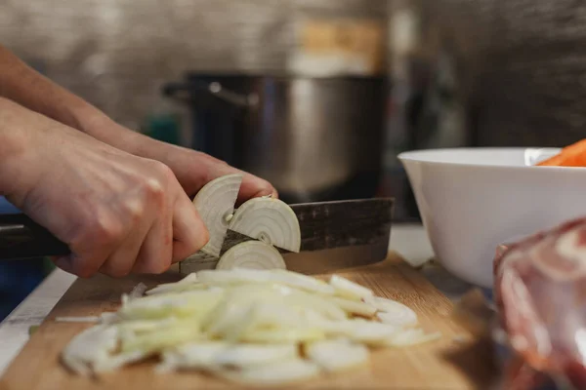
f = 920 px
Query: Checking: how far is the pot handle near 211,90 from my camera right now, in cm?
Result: Around 99.3 centimetres.
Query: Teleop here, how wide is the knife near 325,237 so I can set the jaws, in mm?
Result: Around 57 millimetres.
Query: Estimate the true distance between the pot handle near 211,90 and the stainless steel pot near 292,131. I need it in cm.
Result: Around 10.9 centimetres.
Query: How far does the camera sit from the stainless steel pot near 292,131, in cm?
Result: Around 104.4 centimetres.
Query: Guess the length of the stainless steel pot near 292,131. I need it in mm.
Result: Around 252 millimetres.
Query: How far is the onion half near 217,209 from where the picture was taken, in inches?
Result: Around 28.3 inches.
